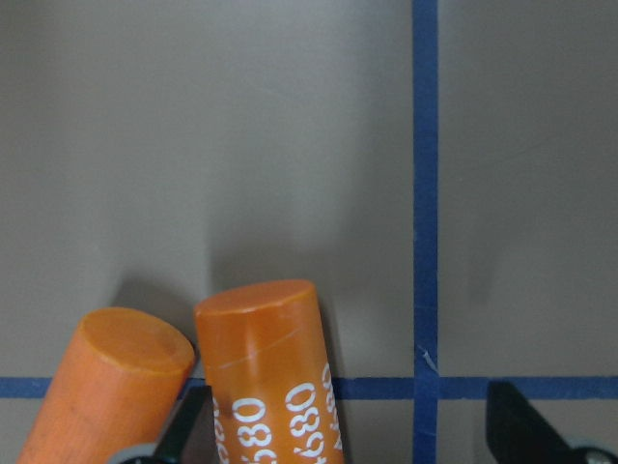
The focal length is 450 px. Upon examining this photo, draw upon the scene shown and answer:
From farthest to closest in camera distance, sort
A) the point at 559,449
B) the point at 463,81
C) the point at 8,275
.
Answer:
the point at 8,275
the point at 463,81
the point at 559,449

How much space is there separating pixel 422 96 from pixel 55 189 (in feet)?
0.531

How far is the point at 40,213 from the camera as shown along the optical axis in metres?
0.198

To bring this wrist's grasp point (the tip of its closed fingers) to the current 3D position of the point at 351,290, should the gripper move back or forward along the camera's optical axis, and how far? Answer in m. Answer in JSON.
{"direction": "forward", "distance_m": 0.030}

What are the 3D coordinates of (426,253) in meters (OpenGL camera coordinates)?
(0.048, -0.008, -0.186)

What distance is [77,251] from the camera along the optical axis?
0.652 feet

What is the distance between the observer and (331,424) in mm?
168

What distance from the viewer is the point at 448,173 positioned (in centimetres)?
18.3

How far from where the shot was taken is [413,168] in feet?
0.603

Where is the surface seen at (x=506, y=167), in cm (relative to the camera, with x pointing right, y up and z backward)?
(7.9, 2.7, -18.1)

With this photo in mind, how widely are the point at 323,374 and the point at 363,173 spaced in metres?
0.081

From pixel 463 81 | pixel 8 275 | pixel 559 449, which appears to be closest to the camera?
pixel 559 449

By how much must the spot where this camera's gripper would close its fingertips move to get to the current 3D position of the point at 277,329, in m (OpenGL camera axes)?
(-0.024, 0.024, 0.006)

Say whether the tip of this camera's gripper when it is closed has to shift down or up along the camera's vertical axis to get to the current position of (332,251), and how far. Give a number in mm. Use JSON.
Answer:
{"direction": "up", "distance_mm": 50}

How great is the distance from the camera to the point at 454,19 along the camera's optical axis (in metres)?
0.177

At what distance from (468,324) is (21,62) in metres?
0.221

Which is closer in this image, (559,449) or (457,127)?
(559,449)

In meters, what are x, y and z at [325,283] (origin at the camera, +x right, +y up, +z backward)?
(0.006, -0.021, -0.191)

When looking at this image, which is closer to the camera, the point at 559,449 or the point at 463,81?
the point at 559,449

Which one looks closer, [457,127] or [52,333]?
[457,127]

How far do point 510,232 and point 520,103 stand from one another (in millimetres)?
52

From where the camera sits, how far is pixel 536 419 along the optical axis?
0.119 meters

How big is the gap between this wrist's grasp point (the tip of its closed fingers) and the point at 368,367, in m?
0.035

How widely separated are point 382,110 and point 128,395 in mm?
145

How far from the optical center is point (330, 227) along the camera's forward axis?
18.9 centimetres

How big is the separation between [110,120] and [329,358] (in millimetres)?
139

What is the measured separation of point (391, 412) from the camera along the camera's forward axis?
194mm
